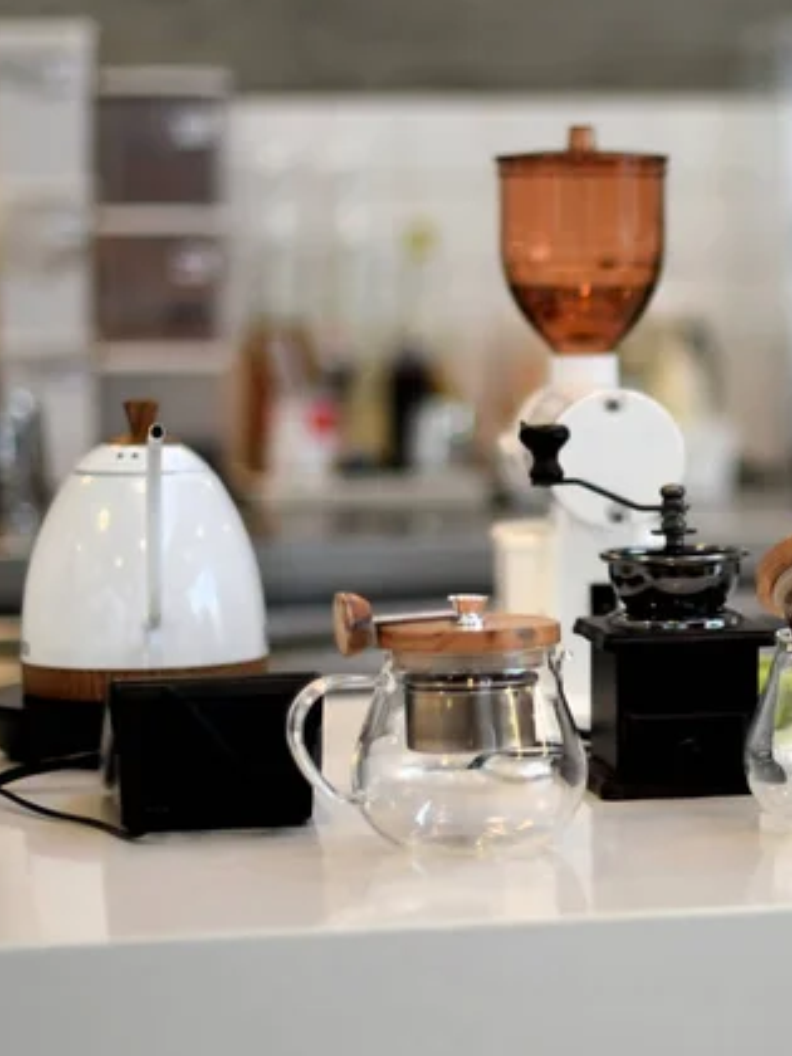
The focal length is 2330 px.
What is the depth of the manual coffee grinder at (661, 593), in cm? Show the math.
Edges: (561, 424), (635, 799)
Actual size ≈ 23.3 cm
Apparent size = √((635 - 561)² + (799 - 424)²) = 382 px
Depth = focal length × actual size / apparent size = 2330 × 23.3 / 382 = 142.1 cm
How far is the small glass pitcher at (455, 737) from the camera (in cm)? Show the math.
Edges: (286, 732), (579, 734)
Actual size ≈ 15.7 cm
Apparent size = √((579 - 286)² + (734 - 732)²) = 293 px
Depth = focal length × actual size / apparent size = 2330 × 15.7 / 293 = 124.8 cm
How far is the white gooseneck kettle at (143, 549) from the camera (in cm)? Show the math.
Edges: (143, 399), (143, 672)
Actual size ≈ 17.6 cm
Apparent size = 672 - 399 = 273 px
Depth = focal length × actual size / apparent size = 2330 × 17.6 / 273 = 150.2 cm
